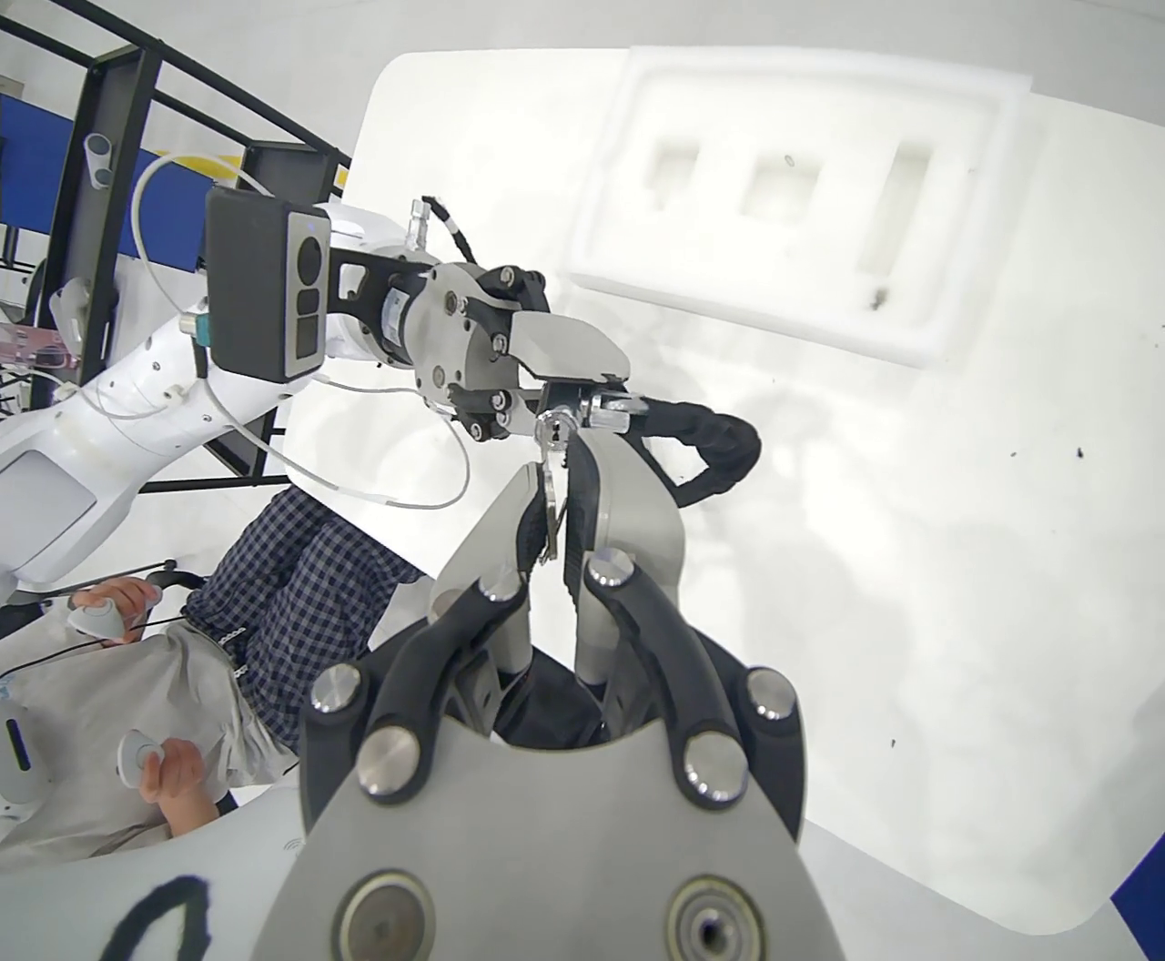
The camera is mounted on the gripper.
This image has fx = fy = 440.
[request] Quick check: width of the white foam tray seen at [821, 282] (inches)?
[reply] 8.3 in
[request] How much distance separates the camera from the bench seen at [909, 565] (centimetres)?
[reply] 32.6 cm
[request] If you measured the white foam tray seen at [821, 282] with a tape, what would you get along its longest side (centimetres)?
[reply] 31.3 cm
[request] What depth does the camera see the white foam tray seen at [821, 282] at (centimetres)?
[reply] 31.9 cm
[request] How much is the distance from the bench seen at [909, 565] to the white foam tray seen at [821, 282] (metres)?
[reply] 0.229 m
